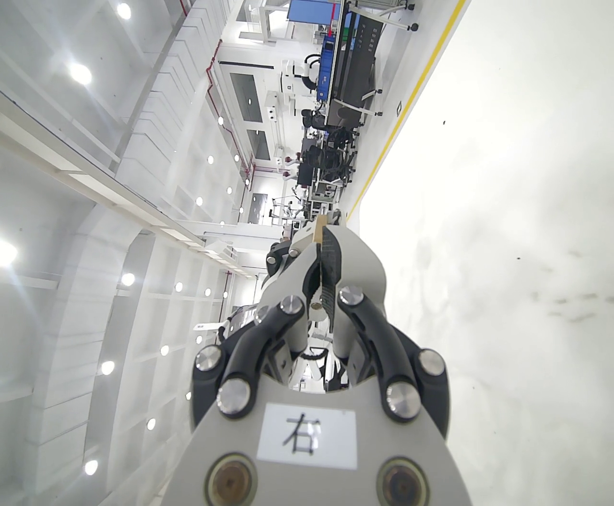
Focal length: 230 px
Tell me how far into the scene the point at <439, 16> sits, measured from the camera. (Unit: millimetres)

1638 millimetres

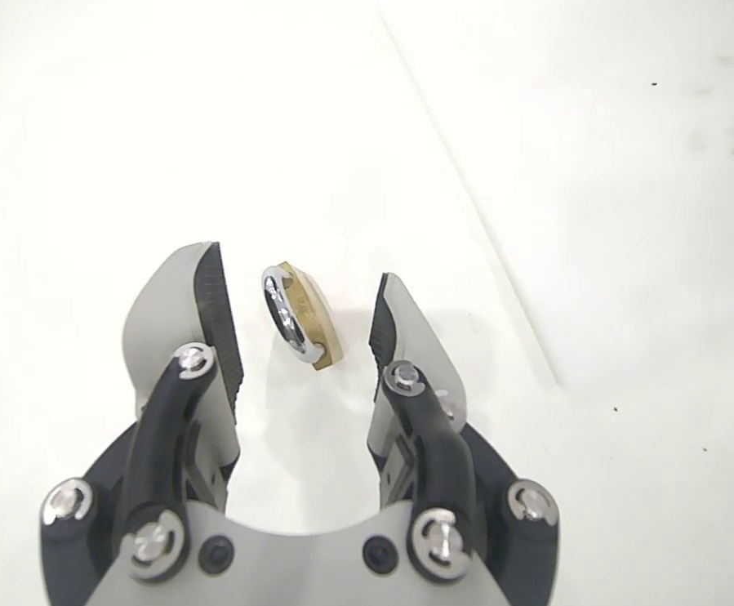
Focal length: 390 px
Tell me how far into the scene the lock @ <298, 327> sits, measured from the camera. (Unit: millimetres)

128 millimetres

